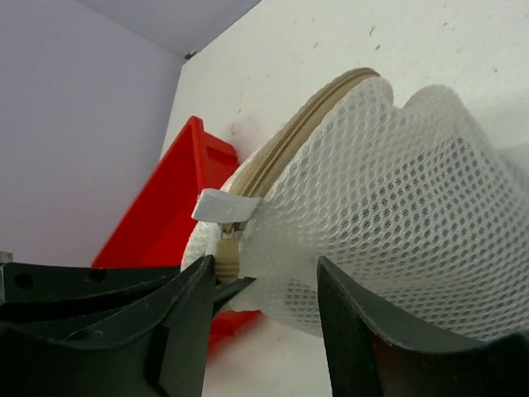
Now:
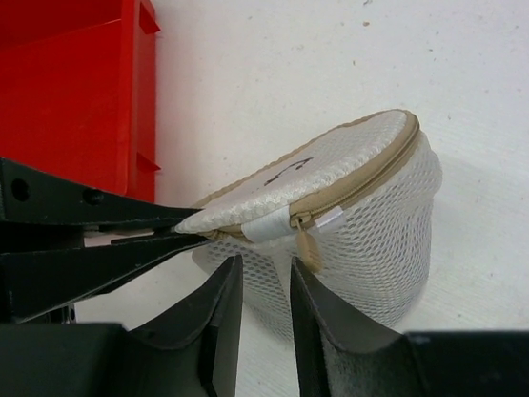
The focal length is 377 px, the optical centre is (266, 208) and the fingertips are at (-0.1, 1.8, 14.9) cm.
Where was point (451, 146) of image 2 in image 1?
[513, 96]
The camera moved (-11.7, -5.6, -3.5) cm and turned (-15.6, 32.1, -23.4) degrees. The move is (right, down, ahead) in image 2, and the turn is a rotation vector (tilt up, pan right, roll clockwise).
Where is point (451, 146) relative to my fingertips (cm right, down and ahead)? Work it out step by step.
Same point in image 1: (513, 96)
Lens distortion: small
With the camera's turn undone = (513, 96) rotated by (15.6, -32.1, 23.4) degrees = (325, 68)
Shift in x = 325 - 451 = -126 px
Pixels from centre = 325 - 266 = 59 px
Depth = (focal length · move right - pixels from centre · move ahead) / shift = (377 · (-11.7) - 59 · (-3.5)) / (-126) = (-4410.9 - (-206.5)) / (-126) = -4204.4 / (-126) = 33.4 cm
Right of the camera ≈ 16.5 cm
Down from the camera ≈ -5.5 cm
Offset = (right, down, depth) - fingertips = (16.5, -5.5, 33.4) - (-0.1, 1.8, 14.9) = (16.6, -7.3, 18.5) cm
Would the fingertips close on that exact spot? no
